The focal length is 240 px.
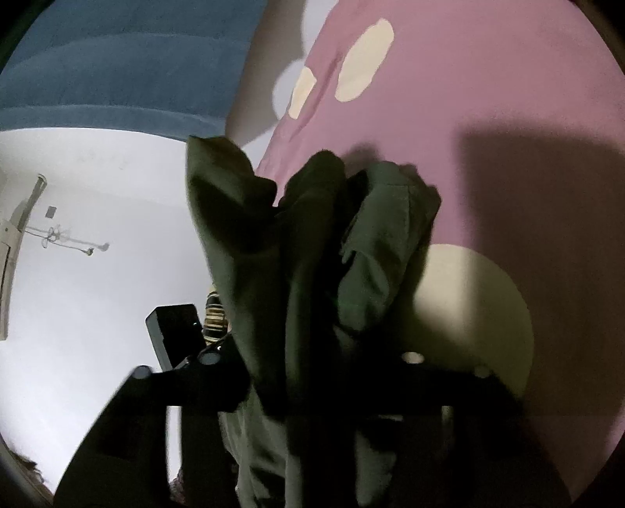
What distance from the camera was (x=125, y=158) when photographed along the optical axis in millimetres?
758

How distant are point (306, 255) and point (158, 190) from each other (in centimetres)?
126.5

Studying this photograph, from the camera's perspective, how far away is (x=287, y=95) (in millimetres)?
570

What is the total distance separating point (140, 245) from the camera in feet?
3.38

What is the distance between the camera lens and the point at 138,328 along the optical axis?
954 millimetres

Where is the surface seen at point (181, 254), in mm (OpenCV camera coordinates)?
(-682, -10, 1112)

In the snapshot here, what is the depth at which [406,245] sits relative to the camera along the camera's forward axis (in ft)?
0.28

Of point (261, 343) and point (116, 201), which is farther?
point (116, 201)

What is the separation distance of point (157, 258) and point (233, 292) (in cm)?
125.9

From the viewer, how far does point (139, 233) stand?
1033mm

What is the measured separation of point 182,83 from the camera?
0.41 m

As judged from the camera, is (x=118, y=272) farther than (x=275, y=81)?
Yes

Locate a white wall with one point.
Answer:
(98,215)

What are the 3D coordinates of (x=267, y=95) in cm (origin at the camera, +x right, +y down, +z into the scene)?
(-13.3, -45.7, 56.9)

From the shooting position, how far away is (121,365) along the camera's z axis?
87.2 cm

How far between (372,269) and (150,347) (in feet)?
4.30

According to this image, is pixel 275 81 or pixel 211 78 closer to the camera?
pixel 211 78

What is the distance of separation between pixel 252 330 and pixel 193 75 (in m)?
0.61
